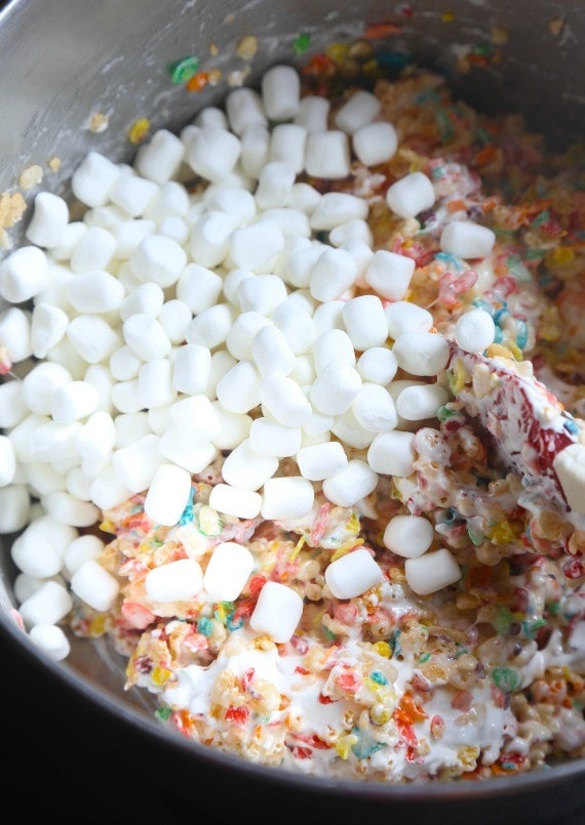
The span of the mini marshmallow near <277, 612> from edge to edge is 1.1 centimeters.
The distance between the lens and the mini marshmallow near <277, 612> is 31.4 centimeters.
